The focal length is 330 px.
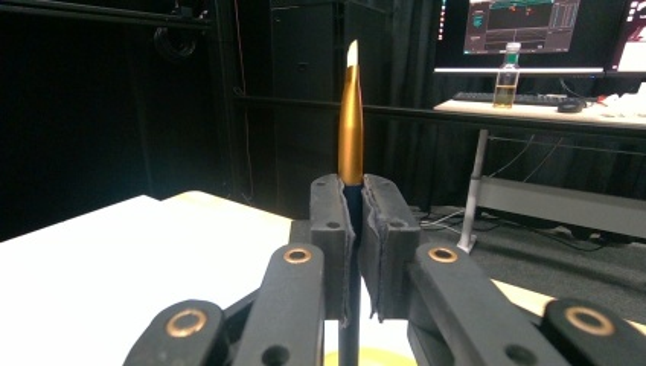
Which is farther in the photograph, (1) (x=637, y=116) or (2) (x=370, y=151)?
(2) (x=370, y=151)

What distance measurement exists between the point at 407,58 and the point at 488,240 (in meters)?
1.107

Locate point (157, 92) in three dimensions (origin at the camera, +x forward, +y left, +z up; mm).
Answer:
(1273, 633, 355)

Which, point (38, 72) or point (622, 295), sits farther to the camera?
point (622, 295)

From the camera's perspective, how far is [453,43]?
4.629 ft

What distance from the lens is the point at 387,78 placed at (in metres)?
1.963

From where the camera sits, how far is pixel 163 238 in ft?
1.476

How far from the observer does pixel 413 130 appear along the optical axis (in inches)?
79.68

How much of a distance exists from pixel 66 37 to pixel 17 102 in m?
0.238

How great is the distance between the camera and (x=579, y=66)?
1.231m

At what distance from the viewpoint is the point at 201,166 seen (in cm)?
153.3

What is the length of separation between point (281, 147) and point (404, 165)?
2.928ft

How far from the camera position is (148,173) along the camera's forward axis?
1322mm

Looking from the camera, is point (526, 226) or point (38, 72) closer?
point (38, 72)

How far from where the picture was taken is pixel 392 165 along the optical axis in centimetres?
216.7

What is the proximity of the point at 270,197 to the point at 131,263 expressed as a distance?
1261mm

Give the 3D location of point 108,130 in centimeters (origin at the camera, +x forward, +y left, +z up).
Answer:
(115.7, 74.9, 18.9)
